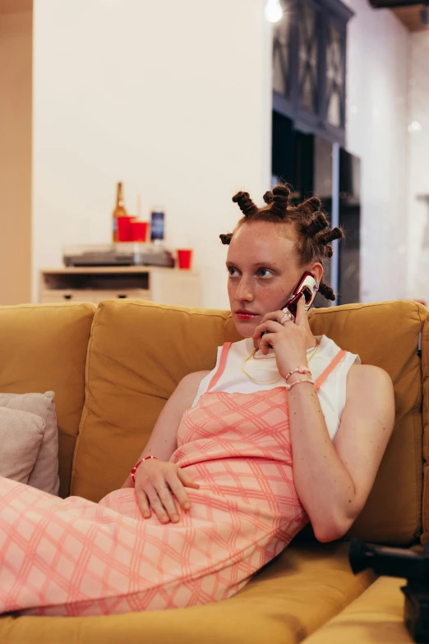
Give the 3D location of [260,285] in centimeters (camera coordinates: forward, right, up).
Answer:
(156, 10, 8)

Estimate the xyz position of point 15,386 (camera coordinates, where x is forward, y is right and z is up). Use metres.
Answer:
(1.93, -0.52, -0.17)

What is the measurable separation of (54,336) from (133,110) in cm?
281

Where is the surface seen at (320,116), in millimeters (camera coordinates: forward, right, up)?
(5340, 760, 1467)

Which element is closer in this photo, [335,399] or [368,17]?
[335,399]

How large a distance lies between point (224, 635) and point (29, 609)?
344 mm

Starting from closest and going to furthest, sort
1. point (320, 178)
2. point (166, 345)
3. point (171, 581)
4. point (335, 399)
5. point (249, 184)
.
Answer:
point (171, 581) → point (335, 399) → point (166, 345) → point (249, 184) → point (320, 178)

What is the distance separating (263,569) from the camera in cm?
146

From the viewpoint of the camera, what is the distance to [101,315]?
193cm

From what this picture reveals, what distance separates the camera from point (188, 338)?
1826 millimetres

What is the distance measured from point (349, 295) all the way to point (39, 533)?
15.1ft

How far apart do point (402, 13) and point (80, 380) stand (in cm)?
613

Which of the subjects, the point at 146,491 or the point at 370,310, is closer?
the point at 146,491

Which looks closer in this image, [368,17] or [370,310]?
[370,310]

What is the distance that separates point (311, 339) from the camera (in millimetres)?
1588

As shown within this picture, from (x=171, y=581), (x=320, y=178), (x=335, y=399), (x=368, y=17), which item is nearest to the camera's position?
(x=171, y=581)

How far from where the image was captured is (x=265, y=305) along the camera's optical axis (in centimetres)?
156

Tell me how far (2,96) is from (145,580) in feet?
17.0

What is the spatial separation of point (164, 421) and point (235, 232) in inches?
17.2

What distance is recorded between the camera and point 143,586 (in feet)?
4.00

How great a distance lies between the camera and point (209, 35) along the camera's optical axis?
4238mm

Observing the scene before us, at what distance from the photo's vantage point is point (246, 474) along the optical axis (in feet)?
4.56

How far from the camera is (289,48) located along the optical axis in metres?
4.87
